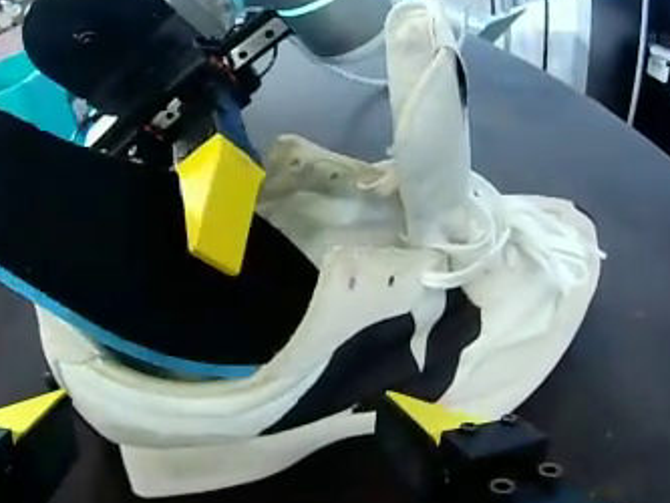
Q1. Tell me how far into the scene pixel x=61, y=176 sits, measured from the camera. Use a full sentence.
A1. Measured from the camera, pixel x=61, y=176 is 9.5 cm away.

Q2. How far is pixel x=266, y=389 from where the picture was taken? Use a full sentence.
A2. The distance between the lens and pixel x=266, y=389 is 13.3 cm.

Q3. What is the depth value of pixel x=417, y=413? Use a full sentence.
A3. The estimated depth of pixel x=417, y=413 from the camera is 9.9 cm.

